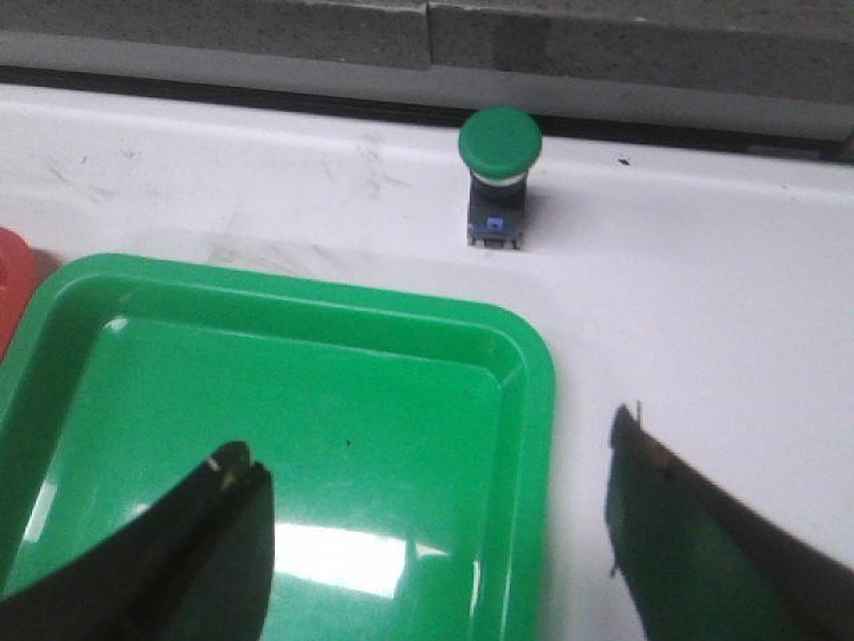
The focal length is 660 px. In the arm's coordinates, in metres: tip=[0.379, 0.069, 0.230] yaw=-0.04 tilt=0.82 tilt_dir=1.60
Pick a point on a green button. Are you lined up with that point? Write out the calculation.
Green button: pixel (499, 136)
Spot straight below the gripper: (475, 571)
Error right in the picture ≈ 0.023 m
Error up in the picture ≈ 0.178 m
Picture right, in the arm's axes = (cos(yaw), sin(yaw)) = (cos(-0.04), sin(-0.04)) = (0.999, -0.040)
Picture up, in the arm's axes = (-sin(yaw), cos(yaw)) = (0.040, 0.999)
Move = error right * picture right + error up * picture up = 0.023 * (0.999, -0.040) + 0.178 * (0.040, 0.999) = (0.030, 0.177) m
New position = tip + move = (0.379, 0.069) + (0.030, 0.177) = (0.409, 0.246) m
Length of the move = sqrt(0.030^2 + 0.177^2) = 0.180 m
Lined up (within 0.02 m)? 0.180 >= 0.02, so no
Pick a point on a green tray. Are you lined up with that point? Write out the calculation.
Green tray: pixel (392, 410)
Spot straight below the gripper: (475, 571)
Error right in the picture ≈ -0.037 m
Error up in the picture ≈ 0.075 m
Picture right, in the arm's axes = (cos(yaw), sin(yaw)) = (cos(-0.04), sin(-0.04)) = (0.999, -0.040)
Picture up, in the arm's axes = (-sin(yaw), cos(yaw)) = (0.040, 0.999)
Move = error right * picture right + error up * picture up = -0.037 * (0.999, -0.040) + 0.075 * (0.040, 0.999) = (-0.034, 0.076) m
New position = tip + move = (0.379, 0.069) + (-0.034, 0.076) = (0.345, 0.145) m
Length of the move = sqrt((-0.034)^2 + 0.076^2) = 0.083 m
Lined up (within 0.02 m)? 0.083 >= 0.02, so no
